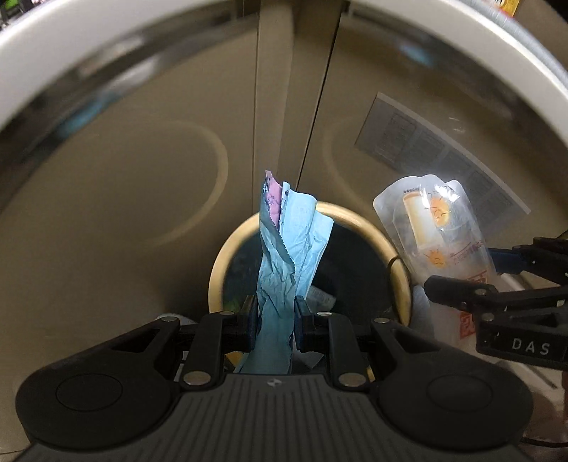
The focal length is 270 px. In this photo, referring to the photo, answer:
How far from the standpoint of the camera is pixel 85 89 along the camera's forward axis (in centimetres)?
9.6

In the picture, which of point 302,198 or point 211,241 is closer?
point 302,198

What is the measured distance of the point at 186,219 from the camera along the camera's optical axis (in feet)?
0.93

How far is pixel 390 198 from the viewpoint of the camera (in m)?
0.20

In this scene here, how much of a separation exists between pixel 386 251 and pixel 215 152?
0.933 ft

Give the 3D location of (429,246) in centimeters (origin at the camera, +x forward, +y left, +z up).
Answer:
(17.6, -11.5, -0.7)

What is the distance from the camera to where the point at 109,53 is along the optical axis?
0.297 feet

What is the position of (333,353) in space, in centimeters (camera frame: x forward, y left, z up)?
(7.1, -1.7, -3.4)

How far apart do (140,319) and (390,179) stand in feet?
1.24

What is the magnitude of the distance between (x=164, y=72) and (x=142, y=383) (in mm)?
173

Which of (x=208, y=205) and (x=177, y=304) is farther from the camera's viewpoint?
(x=177, y=304)

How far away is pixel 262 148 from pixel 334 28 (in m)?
0.19

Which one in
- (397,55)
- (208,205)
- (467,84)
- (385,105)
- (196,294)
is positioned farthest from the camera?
(196,294)

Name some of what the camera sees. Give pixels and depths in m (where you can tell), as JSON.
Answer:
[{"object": "bin", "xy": [319, 295]}, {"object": "clear bag", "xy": [436, 234]}, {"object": "crumpled light-blue paper wrapper", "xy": [284, 248], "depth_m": 0.154}]

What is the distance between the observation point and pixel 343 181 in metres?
0.39

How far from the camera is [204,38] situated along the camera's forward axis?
144 mm

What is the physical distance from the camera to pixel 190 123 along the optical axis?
0.20 m

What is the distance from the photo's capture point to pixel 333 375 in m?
0.06
